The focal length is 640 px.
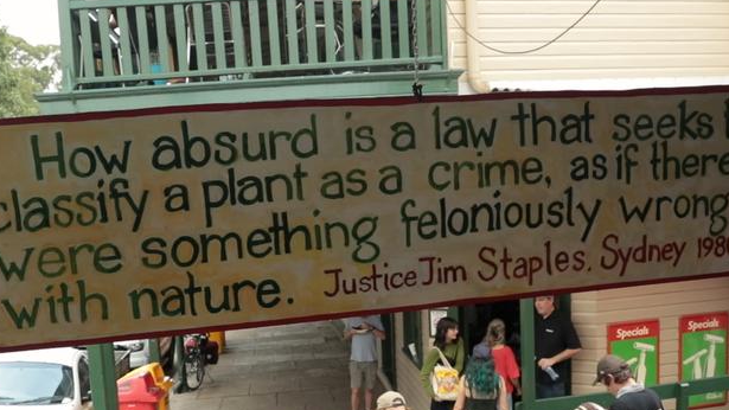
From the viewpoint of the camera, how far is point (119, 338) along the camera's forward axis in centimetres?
209

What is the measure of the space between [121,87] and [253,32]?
1.34m

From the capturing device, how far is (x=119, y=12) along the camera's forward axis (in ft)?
18.1

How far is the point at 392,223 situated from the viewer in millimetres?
2273

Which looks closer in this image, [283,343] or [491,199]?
[491,199]

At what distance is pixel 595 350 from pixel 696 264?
144 inches

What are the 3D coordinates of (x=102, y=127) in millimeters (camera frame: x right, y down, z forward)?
(-843, -250, 2066)

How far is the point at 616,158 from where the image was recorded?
2.44 metres

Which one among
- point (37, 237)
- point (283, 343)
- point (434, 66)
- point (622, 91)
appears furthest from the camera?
point (283, 343)

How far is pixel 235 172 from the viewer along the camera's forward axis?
2.14 m

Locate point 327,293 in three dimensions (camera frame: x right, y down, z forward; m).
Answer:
(-0.13, 0.31, 2.23)

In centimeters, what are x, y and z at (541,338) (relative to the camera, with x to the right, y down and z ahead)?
(162, 122, 588)

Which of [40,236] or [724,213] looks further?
[724,213]

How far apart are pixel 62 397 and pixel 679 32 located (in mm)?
7353

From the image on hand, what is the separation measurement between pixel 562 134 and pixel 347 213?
0.87 m

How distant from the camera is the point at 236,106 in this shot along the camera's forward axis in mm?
2143

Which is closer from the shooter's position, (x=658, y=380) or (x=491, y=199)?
(x=491, y=199)

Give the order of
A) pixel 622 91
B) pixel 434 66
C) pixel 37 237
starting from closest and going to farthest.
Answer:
1. pixel 37 237
2. pixel 622 91
3. pixel 434 66

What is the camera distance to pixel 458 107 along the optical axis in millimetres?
2321

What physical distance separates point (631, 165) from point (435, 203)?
2.61 ft

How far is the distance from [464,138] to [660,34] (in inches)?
190

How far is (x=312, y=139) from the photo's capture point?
2206 millimetres

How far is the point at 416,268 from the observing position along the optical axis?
2.29 meters
